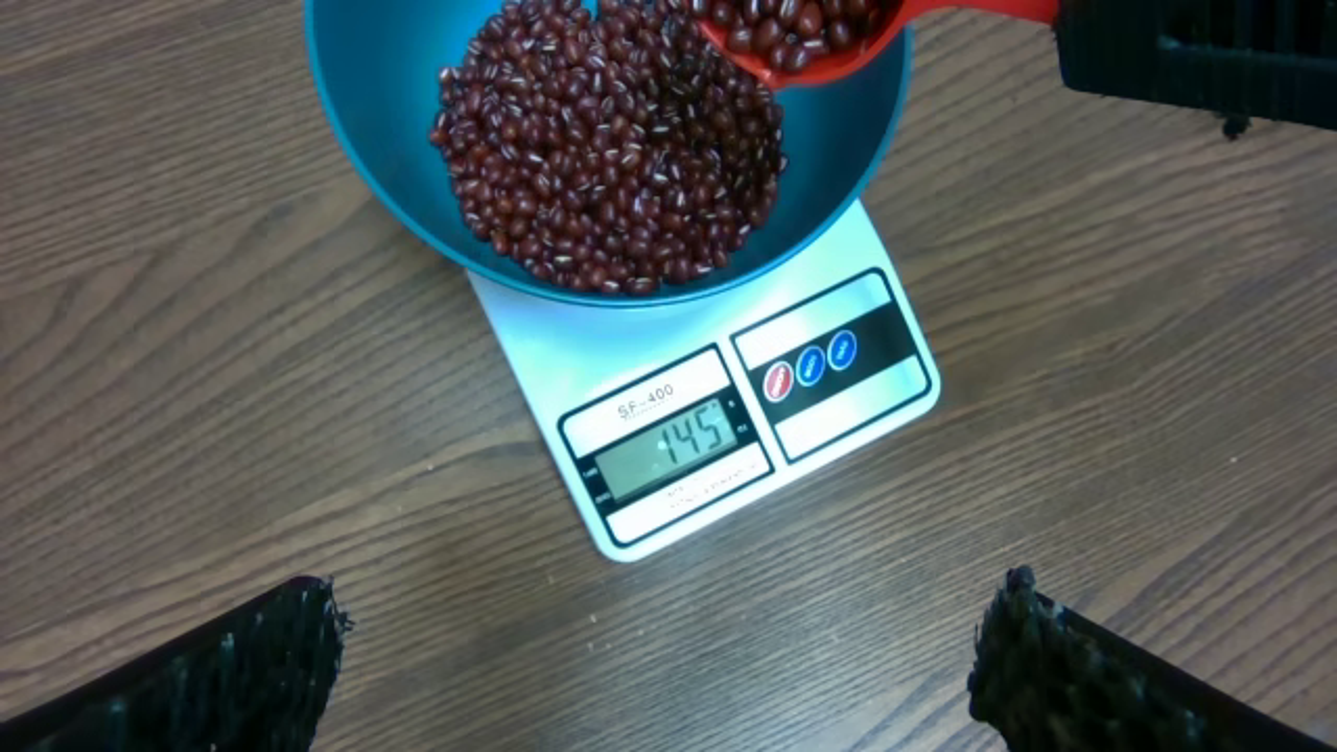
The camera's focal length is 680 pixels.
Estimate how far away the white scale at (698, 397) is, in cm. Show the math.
Real span ~ 15.1 cm
Opposite edges: (540, 424), (889, 263)
Span in pixels = sqrt((889 - 540)**2 + (424 - 263)**2) = 384 px
Distance from the camera = focal length * real span / span in pixels = 680 * 15.1 / 384 = 26.7 cm
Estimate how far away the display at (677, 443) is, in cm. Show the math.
Real span ~ 5.2 cm
Opposite edges: (605, 478), (728, 420)
Span in pixels = sqrt((728 - 605)**2 + (478 - 420)**2) = 136 px
Distance from the camera = focal length * real span / span in pixels = 680 * 5.2 / 136 = 26.0 cm
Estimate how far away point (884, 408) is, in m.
0.271
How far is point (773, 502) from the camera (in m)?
0.278
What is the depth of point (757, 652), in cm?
27.2
